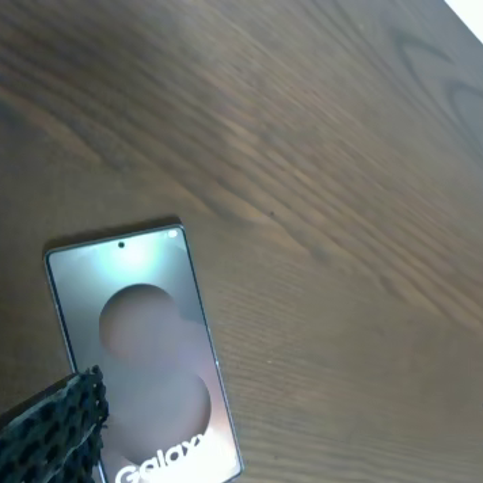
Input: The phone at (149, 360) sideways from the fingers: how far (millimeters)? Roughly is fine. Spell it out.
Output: Left by ninety millimetres.
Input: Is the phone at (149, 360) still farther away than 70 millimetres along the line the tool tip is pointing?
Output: Yes.
